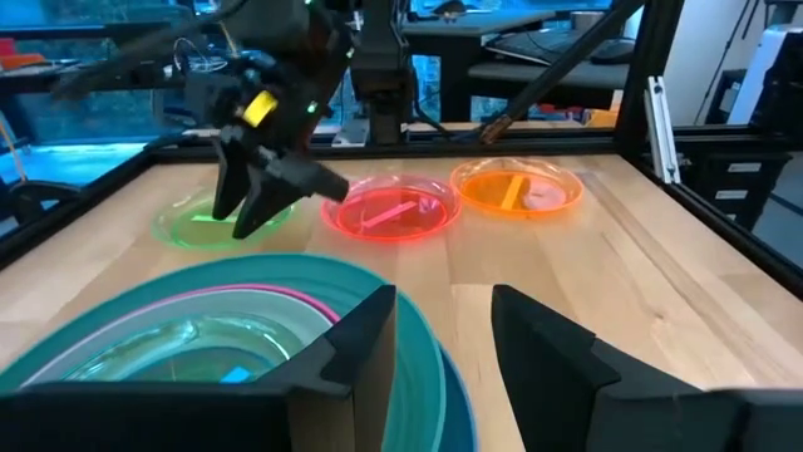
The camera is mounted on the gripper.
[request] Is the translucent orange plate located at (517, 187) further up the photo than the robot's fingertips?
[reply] Yes.
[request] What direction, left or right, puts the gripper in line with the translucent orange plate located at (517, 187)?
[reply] Right.
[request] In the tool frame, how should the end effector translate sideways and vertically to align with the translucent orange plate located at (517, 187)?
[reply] Right by 0.131 m and down by 0.071 m.
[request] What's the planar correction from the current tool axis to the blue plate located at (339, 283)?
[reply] Left by 0.061 m and down by 0.088 m.
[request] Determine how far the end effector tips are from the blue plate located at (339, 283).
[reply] 0.211 m.
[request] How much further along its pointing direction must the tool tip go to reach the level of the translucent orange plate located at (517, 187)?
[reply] 0.409 m.
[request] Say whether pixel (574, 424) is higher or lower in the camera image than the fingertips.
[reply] Lower.
